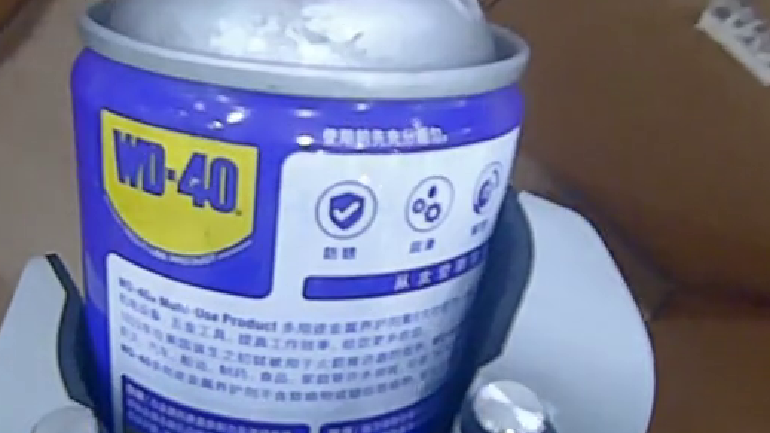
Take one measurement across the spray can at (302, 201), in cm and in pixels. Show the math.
Actual size ≈ 6.1 cm
Endpoints: (77, 192), (520, 211)
Apparent size = √((520 − 77)² + (211 − 192)²) = 443 px
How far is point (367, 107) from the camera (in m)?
0.077
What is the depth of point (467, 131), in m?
0.084
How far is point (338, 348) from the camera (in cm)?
8.9
